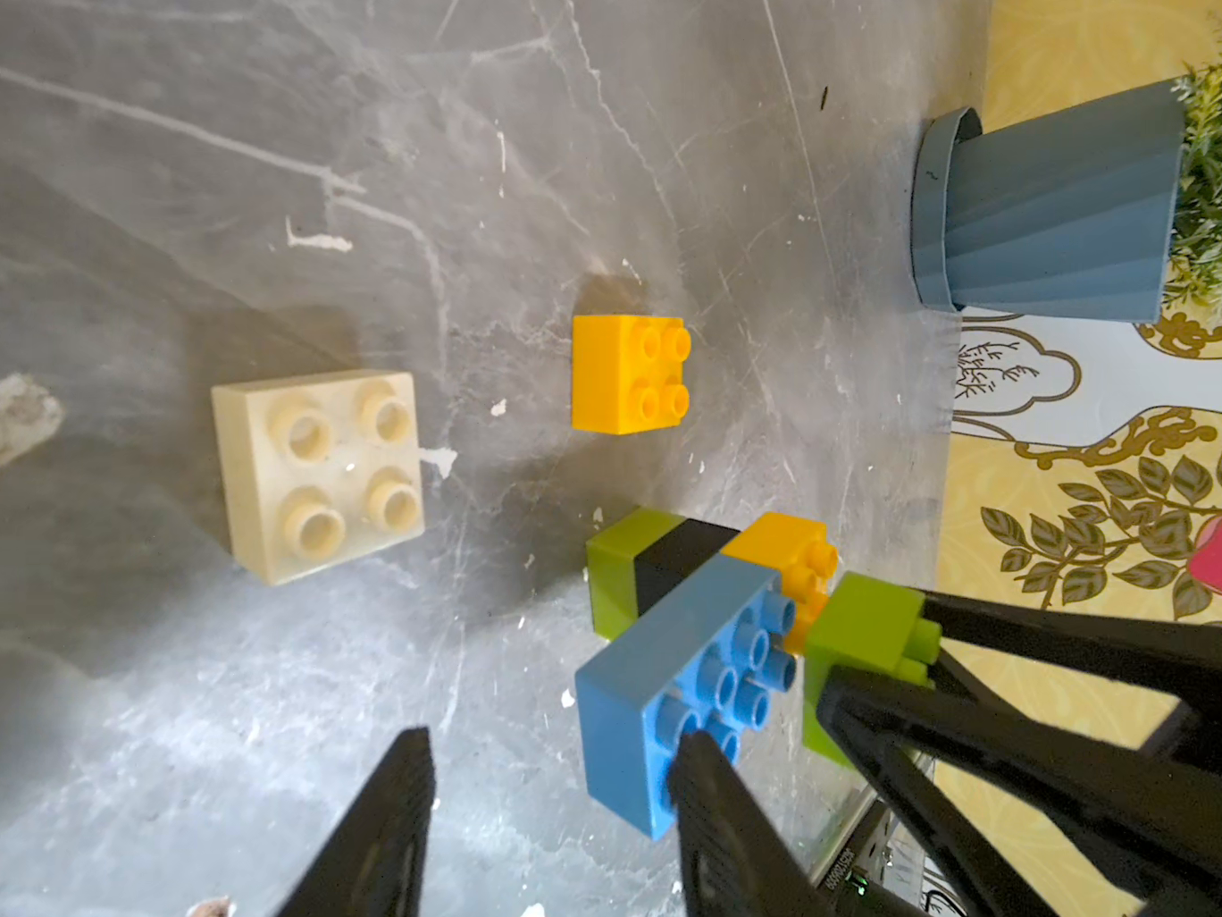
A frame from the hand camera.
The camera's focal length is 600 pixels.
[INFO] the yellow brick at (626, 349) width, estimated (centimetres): 3.4
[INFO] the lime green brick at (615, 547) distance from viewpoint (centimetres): 18.5
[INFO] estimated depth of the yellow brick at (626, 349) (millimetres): 167
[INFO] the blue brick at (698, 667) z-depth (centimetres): 13.3
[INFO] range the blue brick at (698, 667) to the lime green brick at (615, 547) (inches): 2.2
